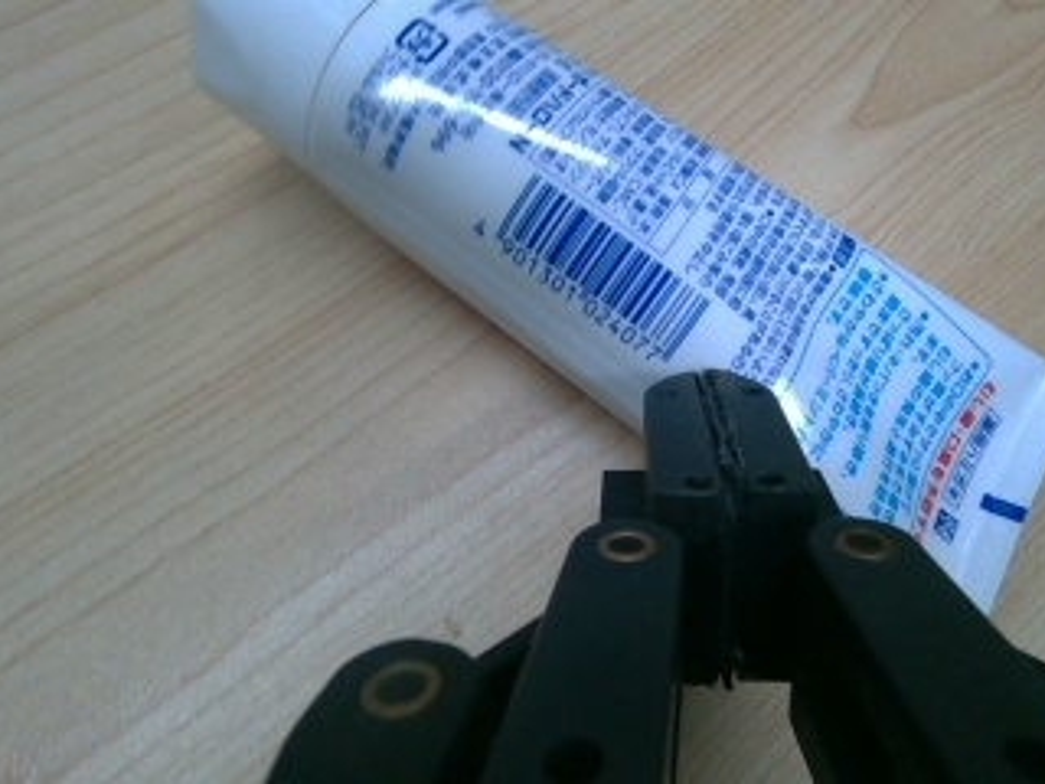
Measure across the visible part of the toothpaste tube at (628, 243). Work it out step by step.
Actual size ≈ 4.3 cm
Endpoints: (554, 363), (694, 139)
Apparent size = √((694 - 554)² + (363 - 139)²) = 264 px
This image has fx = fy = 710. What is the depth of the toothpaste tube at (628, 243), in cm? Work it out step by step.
Distance from the camera = focal length · actual size / apparent size = 710 · 4.3 / 264 = 11.6 cm
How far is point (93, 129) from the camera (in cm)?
13.5
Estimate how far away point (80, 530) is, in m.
0.112
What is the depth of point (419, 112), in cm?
10.8
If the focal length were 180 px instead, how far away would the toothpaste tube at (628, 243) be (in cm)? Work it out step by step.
Distance from the camera = focal length · actual size / apparent size = 180 · 4.3 / 264 = 2.9 cm
